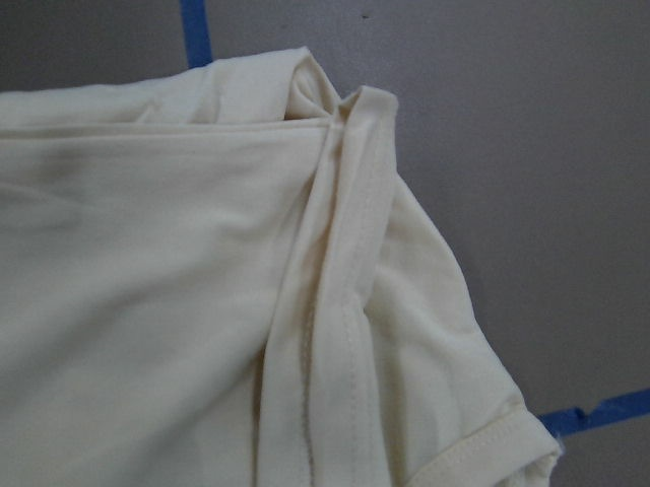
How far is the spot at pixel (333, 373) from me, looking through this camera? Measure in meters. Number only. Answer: 0.168
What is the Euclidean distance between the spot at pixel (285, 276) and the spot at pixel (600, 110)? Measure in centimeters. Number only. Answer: 17.2
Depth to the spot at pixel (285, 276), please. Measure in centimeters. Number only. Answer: 17.0
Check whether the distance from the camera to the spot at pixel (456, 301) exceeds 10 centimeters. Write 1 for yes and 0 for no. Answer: 1
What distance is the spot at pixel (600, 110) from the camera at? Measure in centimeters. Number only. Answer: 22.3
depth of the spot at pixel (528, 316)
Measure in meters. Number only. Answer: 0.197
